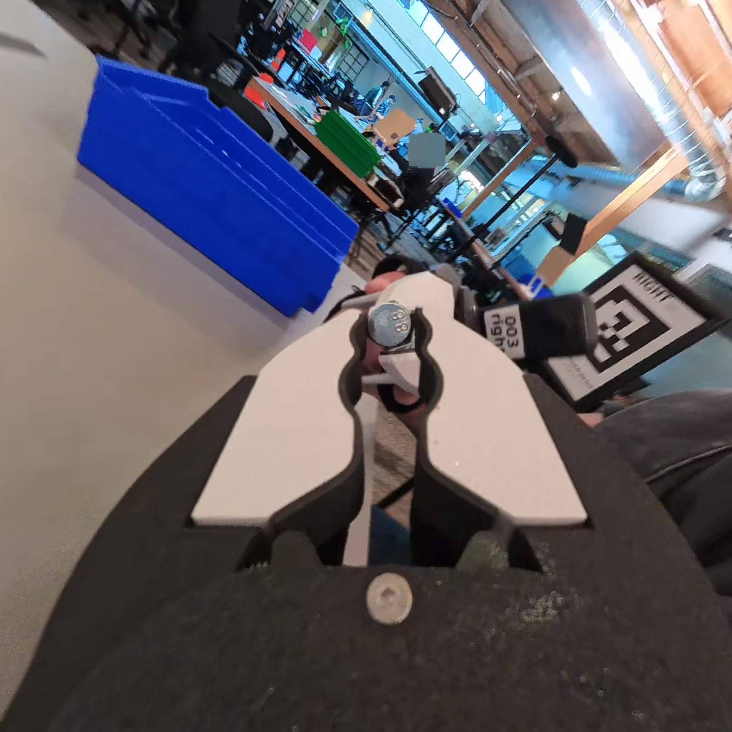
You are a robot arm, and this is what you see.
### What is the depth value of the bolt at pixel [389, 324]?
The camera sees the bolt at pixel [389, 324] at a depth of 12.9 centimetres.

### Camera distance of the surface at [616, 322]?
The surface at [616, 322] sits 72.7 centimetres from the camera.

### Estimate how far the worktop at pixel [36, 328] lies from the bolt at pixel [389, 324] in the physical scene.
Measured point to point, the bolt at pixel [389, 324] and the worktop at pixel [36, 328] are 25.2 centimetres apart.

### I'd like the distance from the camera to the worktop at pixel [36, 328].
In camera coordinates, the worktop at pixel [36, 328] has a depth of 25.6 centimetres.

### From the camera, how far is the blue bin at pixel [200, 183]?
From where the picture was taken, the blue bin at pixel [200, 183] is about 37.9 centimetres away.

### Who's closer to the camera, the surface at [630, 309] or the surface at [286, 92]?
Of the surface at [630, 309] and the surface at [286, 92], the shallower in depth is the surface at [630, 309].

